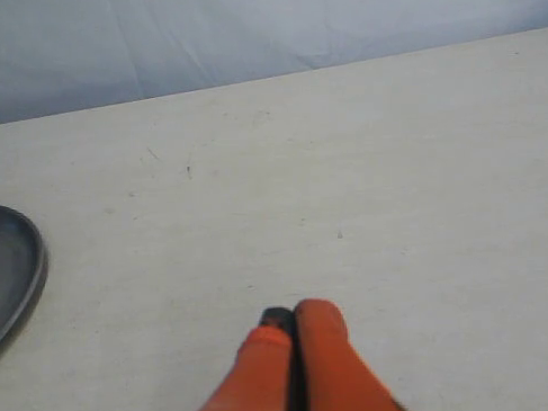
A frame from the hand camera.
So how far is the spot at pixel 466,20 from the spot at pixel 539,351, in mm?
approx. 480 millimeters

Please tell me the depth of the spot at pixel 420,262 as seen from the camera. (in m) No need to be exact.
approx. 0.38 meters

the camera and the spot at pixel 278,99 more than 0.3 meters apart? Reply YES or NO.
YES

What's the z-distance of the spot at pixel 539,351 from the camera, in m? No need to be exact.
approx. 0.31 meters

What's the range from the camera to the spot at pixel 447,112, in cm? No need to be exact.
approx. 53 centimeters

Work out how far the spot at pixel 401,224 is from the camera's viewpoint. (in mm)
approx. 416 millimeters

